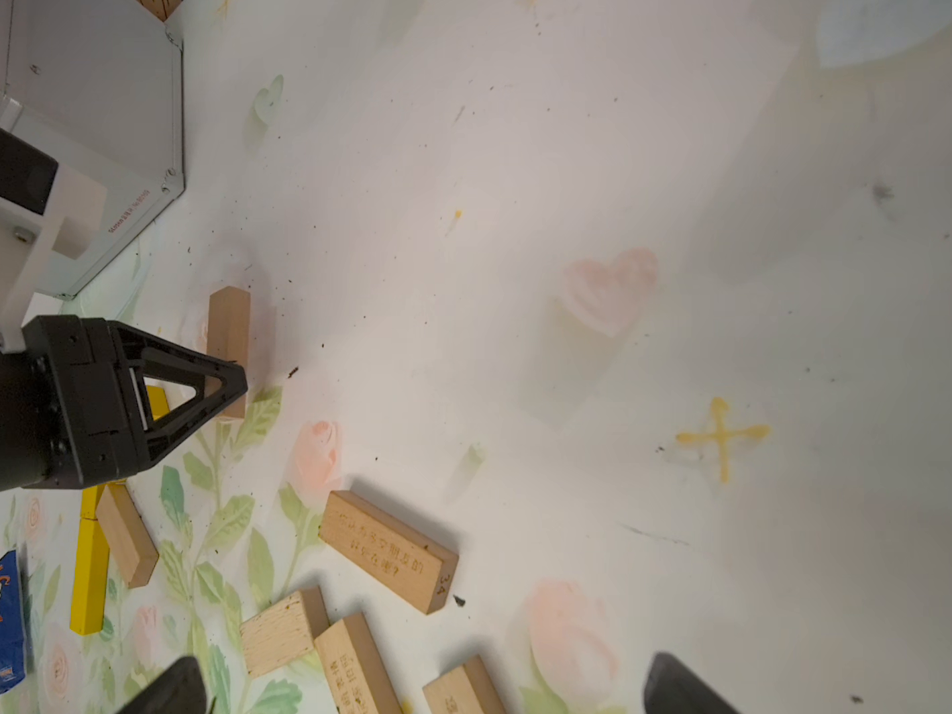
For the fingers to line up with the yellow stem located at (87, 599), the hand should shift 300 millimeters to the left.
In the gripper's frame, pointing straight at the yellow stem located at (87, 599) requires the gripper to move down.
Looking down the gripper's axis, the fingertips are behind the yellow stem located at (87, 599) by 224 millimeters.
